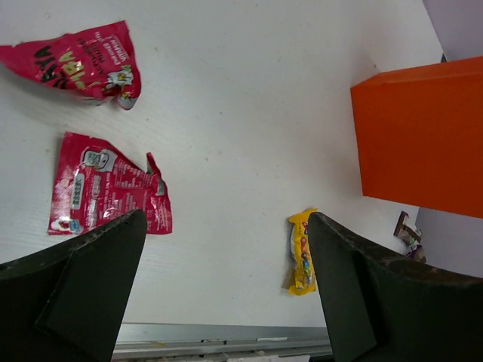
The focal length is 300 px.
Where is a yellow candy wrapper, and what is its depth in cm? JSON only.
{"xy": [304, 273], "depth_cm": 43.3}
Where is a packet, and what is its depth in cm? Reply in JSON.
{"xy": [99, 185], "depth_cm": 25.8}
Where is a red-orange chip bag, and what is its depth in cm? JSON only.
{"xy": [91, 62], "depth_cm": 23.6}
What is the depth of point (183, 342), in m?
0.354
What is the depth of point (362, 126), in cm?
50.6
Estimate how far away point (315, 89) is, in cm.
43.7
